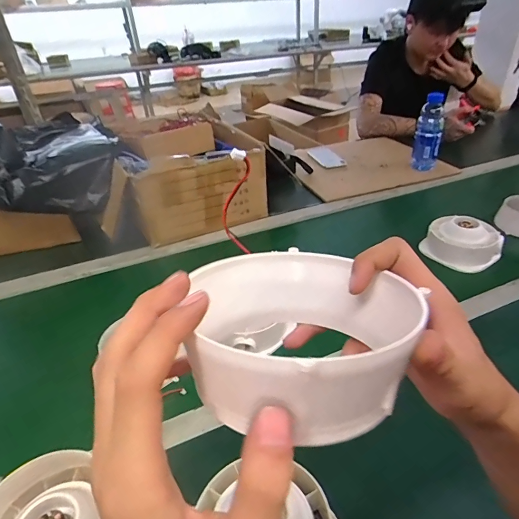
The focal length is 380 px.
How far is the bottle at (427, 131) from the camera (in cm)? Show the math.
Opposite edges: (436, 92), (422, 171)
True span ≈ 23.0 cm
Span in the image = sqrt((436 - 422)^2 + (171 - 92)^2) = 80 px
Distance = focal length * true span / span in the image = 380 * 23.0 / 80 = 109.2 cm
